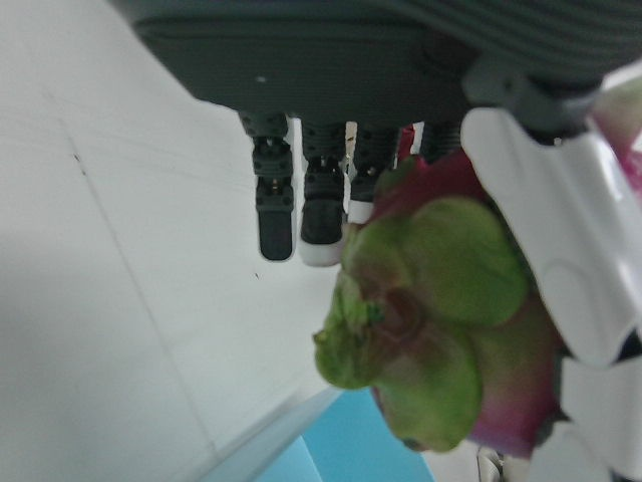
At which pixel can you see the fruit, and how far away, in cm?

(431, 331), 9.8 centimeters

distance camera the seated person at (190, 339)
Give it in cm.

I can't answer that: there isn't a seated person in the photo.

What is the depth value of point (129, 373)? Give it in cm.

31.8 centimeters

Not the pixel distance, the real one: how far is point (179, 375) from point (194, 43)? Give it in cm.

32.0 centimeters

